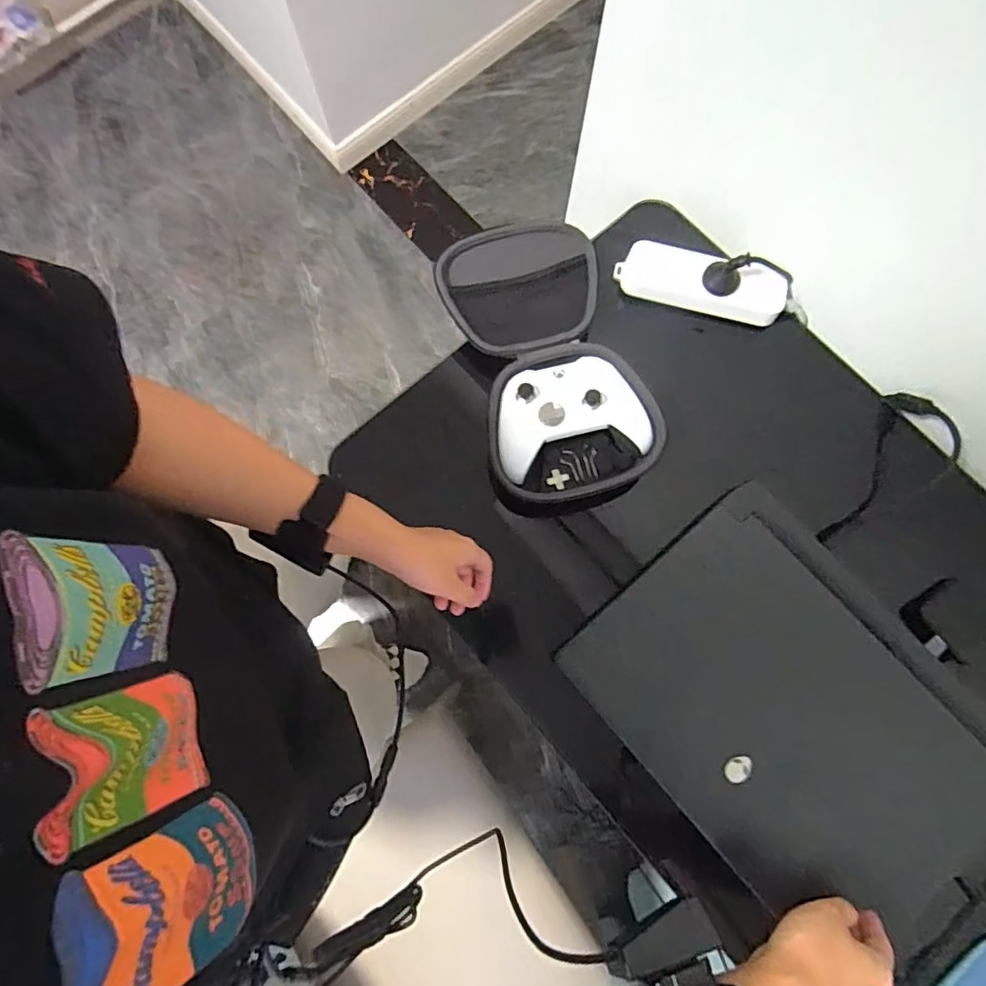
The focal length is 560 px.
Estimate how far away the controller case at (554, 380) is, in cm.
58.0
